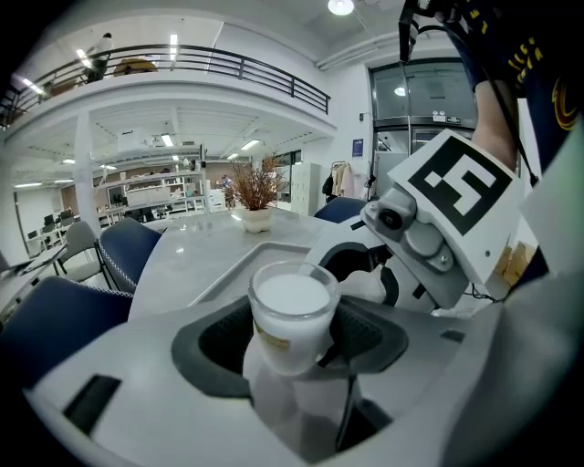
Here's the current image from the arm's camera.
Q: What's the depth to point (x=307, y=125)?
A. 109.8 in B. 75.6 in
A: A
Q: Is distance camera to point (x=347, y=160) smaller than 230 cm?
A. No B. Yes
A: A
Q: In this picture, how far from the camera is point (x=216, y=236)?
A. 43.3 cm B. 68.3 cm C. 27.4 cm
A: A
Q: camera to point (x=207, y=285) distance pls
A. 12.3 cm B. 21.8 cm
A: B
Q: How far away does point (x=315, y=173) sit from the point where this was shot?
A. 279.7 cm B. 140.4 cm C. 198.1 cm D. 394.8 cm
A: D
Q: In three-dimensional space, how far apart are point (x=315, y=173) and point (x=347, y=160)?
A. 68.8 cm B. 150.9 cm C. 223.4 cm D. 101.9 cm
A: D
